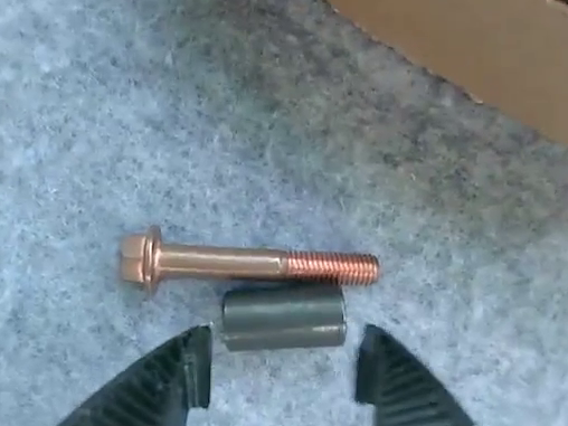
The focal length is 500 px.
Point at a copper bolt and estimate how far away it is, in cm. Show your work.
Pixel: (245, 262)
Opposite edges: (120, 257), (368, 254)
Size in pixels = sqrt((368 - 120)^2 + (257 - 254)^2) = 248 px
Real size ≈ 7.5 cm
Distance from the camera = focal length * real size / size in pixels = 500 * 7.5 / 248 = 15.1 cm
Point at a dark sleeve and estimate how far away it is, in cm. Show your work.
Pixel: (283, 320)
Opposite edges: (222, 319), (344, 313)
Size in pixels = sqrt((344 - 222)^2 + (319 - 313)^2) = 122 px
Real size ≈ 3.6 cm
Distance from the camera = focal length * real size / size in pixels = 500 * 3.6 / 122 = 14.8 cm
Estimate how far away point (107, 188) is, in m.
0.164
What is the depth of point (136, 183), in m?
0.164
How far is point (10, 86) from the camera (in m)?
0.164
